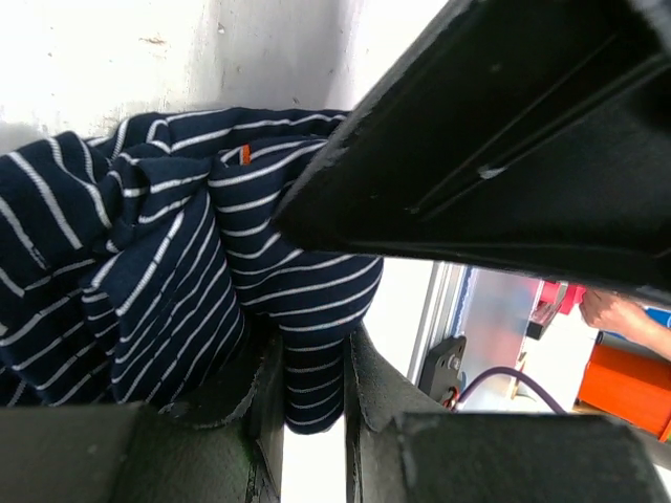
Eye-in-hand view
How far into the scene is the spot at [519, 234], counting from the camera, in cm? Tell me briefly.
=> Along the camera's viewing axis, the spot at [519, 234] is 8.4cm out.
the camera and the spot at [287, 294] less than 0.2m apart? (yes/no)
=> yes
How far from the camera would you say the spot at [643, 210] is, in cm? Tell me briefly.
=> Relative to the camera, the spot at [643, 210] sits at a depth of 7.5cm.
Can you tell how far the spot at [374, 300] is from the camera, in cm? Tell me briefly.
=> The spot at [374, 300] has a depth from the camera of 22.3cm.
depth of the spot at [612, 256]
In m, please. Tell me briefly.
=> The camera sees the spot at [612, 256] at a depth of 0.079m.
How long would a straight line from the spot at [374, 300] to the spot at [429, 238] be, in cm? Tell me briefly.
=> Taking depth into account, the spot at [374, 300] and the spot at [429, 238] are 13.7cm apart.
